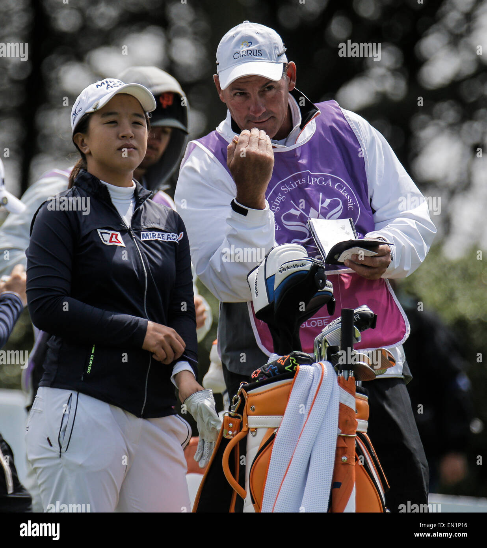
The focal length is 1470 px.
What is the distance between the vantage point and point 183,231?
492 centimetres

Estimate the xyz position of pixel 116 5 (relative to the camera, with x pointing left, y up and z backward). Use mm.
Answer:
(1266, 2672, -14625)

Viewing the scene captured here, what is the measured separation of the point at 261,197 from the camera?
459 cm

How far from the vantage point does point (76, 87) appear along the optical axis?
46.9 ft

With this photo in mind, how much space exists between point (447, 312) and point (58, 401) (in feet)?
24.9

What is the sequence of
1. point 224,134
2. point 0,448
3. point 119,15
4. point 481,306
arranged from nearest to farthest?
point 224,134 → point 0,448 → point 481,306 → point 119,15

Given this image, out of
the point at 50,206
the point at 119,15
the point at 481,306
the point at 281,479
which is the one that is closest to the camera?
the point at 281,479

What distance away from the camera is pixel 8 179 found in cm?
1457

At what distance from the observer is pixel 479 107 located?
14898 mm

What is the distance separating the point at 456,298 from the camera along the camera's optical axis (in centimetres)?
1159

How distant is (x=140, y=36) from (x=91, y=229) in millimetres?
10302

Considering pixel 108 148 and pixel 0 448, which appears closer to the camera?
pixel 108 148

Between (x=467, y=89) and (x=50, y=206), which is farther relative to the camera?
(x=467, y=89)

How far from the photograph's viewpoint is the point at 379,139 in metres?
5.46

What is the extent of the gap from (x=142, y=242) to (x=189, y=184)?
2.28ft

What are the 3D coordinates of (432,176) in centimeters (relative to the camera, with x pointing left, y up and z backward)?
(-186, 96, -1441)

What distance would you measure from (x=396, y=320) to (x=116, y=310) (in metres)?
1.02

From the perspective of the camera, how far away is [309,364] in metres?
3.81

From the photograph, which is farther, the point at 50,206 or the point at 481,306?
the point at 481,306

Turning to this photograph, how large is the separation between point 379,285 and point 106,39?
9799 millimetres

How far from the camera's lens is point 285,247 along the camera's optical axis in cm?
400

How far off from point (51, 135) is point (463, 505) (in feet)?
27.1
